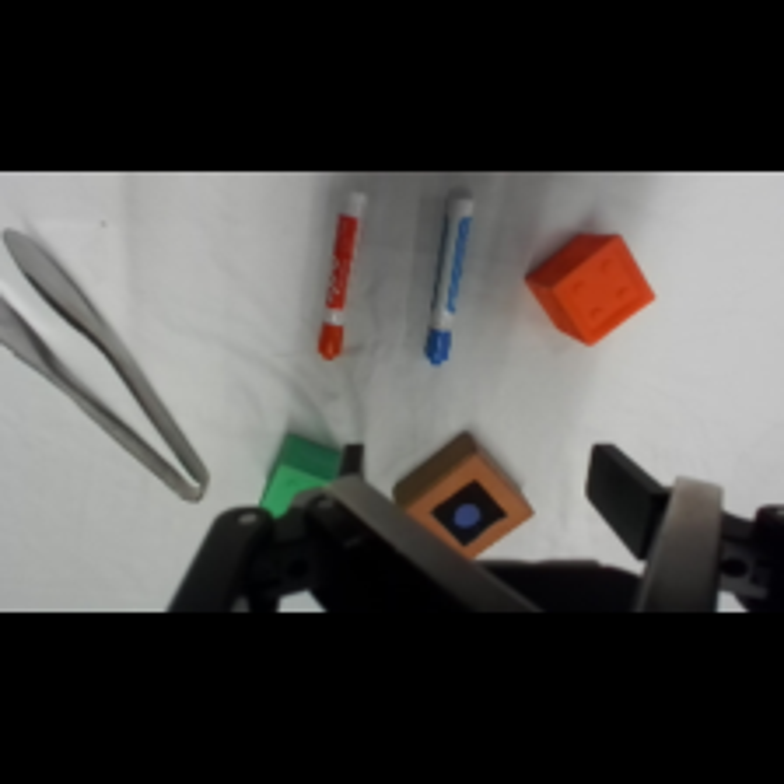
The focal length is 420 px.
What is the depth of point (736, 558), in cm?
10.3
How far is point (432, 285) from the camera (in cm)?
33.4
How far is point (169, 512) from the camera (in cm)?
38.7
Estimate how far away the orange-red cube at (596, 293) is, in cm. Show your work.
Real span ~ 7.5 cm
Edge pixels: (560, 245), (619, 324)
Span in pixels = sqrt((619 - 560)**2 + (324 - 245)**2) = 99 px
Depth = focal length * real span / span in pixels = 420 * 7.5 / 99 = 31.8 cm
